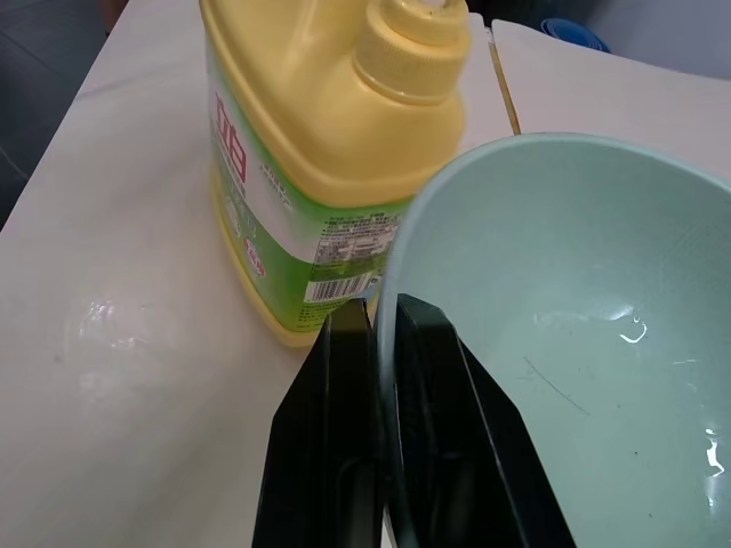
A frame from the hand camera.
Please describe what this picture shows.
A black gripper holds the rim of a pale green bowl-like container above a white surface, beside a yellow plastic bottle with a green and white label.
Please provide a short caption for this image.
Gripper holding a pale green bowl
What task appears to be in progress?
The gripper appears to be picking up or moving a container by its rim.
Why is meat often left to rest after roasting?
Resting allows the juices to redistribute, so that less is lost when the meat is carved.
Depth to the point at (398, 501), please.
7 cm.
